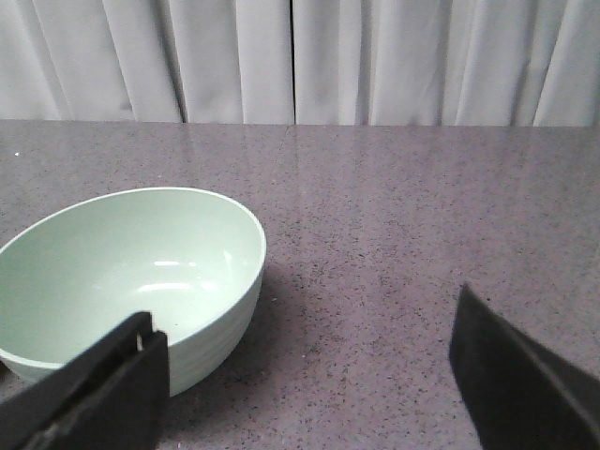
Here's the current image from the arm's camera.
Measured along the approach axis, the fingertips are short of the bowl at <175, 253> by 0.293 m.
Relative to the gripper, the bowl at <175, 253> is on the left.
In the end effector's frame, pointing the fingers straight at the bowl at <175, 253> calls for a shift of 0.119 m to the left and 0.115 m down.
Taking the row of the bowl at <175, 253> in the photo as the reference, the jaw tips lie below it.
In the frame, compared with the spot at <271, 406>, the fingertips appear higher.
